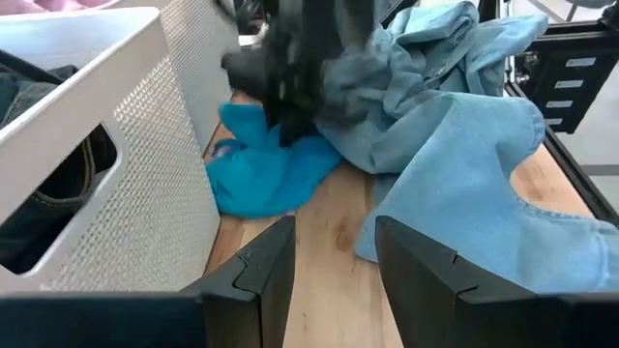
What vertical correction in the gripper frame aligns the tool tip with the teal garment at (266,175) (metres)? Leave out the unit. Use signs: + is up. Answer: -0.073
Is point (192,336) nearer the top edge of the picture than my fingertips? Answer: no
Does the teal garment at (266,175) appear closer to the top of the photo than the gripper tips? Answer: yes
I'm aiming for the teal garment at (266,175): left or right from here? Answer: left
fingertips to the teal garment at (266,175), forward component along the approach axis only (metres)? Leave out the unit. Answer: 0.262
